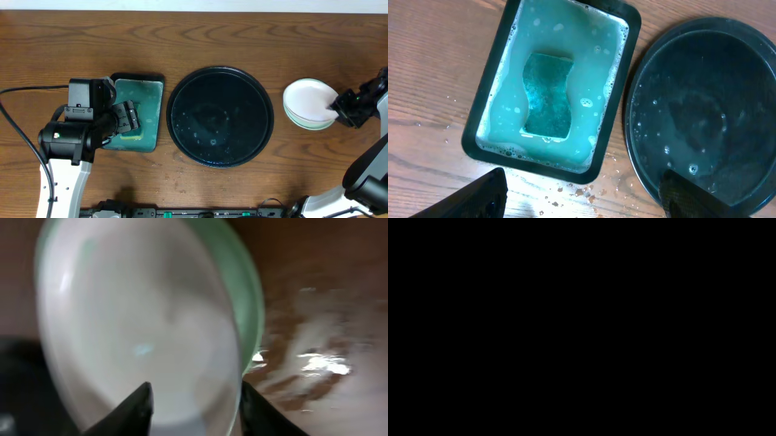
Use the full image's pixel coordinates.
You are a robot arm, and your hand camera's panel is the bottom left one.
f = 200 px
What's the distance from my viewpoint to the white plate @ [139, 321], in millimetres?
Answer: about 187 mm
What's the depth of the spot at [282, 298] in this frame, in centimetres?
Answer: about 14.7 cm
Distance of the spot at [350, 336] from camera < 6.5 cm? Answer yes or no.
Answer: no
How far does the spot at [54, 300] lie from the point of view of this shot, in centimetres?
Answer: about 20.8 cm
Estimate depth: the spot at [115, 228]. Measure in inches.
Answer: about 6.5 in
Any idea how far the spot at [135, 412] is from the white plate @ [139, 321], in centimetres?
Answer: about 12.6 cm
